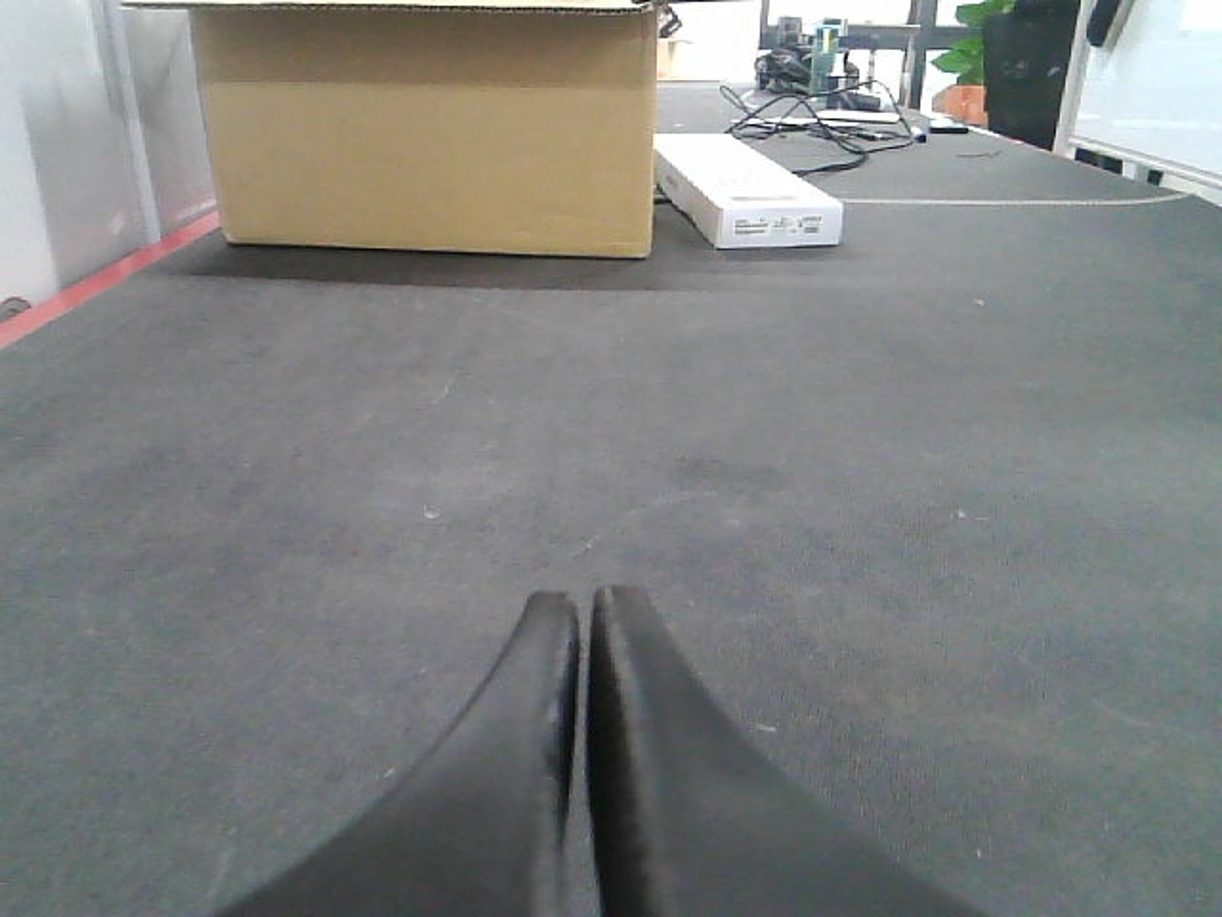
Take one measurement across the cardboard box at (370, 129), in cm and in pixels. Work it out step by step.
Physical size ≈ 44.5 cm
Endpoints: (207, 129), (653, 129)
Size in pixels = 653 - 207 = 446 px
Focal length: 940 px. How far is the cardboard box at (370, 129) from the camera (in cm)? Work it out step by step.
Depth = focal length * physical size / size in pixels = 940 * 44.5 / 446 = 93.8 cm
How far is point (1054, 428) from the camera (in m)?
0.605
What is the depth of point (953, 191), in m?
1.368
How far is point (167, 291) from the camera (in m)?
0.868
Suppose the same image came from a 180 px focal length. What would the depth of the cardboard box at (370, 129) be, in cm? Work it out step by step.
Depth = focal length * physical size / size in pixels = 180 * 44.5 / 446 = 18.0 cm
